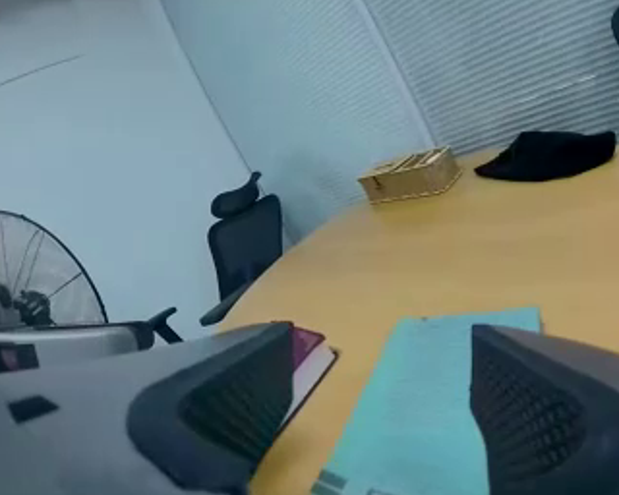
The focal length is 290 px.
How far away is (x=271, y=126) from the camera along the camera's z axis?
1272mm

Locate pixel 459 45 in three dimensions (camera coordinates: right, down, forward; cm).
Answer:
(39.7, -55.0, 60.2)

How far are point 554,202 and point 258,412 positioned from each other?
0.505 meters

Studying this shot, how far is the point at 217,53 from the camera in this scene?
3.978 ft

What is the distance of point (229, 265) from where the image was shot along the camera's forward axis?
143.3cm

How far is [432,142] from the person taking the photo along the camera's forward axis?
0.836 meters

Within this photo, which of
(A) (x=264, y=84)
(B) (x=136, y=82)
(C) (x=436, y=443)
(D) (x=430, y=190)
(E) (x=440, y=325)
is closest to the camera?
(C) (x=436, y=443)

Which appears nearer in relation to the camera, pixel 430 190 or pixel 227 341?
pixel 227 341

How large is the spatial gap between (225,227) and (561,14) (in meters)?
1.508

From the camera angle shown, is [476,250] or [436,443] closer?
[436,443]

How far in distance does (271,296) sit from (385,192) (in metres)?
0.415

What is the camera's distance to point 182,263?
58.06 inches

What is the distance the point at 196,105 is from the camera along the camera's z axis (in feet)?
4.712

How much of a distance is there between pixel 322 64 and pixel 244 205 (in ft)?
2.298

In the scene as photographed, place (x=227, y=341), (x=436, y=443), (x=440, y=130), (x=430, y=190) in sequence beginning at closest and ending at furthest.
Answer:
(x=227, y=341) < (x=436, y=443) < (x=430, y=190) < (x=440, y=130)

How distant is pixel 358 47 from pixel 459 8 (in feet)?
1.158

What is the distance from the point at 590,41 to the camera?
1.217 feet

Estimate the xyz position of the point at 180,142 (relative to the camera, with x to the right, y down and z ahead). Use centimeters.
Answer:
(-67.6, -50.3, 142.6)

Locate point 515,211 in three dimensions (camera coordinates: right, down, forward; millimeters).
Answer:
(349, -47, 419)

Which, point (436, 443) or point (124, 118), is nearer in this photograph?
point (436, 443)

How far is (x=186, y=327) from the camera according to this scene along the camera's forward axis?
1496 millimetres

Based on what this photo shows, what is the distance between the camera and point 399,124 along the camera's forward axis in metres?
0.881

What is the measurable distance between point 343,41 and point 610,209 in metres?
0.903
